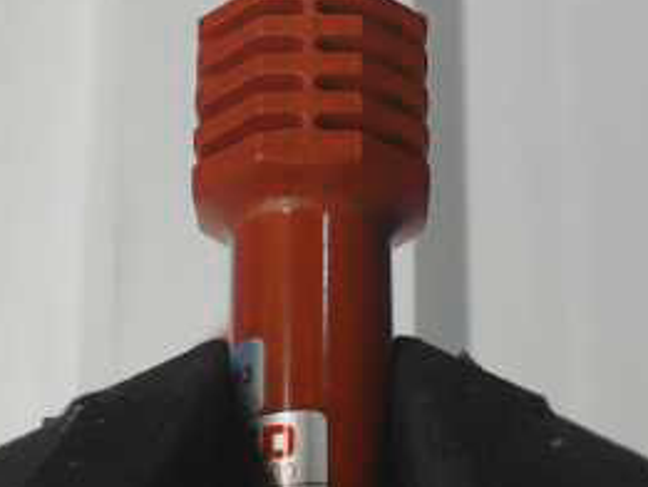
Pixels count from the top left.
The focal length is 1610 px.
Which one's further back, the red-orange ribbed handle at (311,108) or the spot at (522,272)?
spot at (522,272)
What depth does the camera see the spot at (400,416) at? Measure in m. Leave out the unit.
0.143
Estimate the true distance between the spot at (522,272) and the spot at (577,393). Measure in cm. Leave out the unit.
2.7
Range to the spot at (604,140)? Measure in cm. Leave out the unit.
33.3
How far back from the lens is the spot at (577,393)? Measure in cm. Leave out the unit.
31.8
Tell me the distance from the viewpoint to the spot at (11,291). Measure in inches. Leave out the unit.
12.5
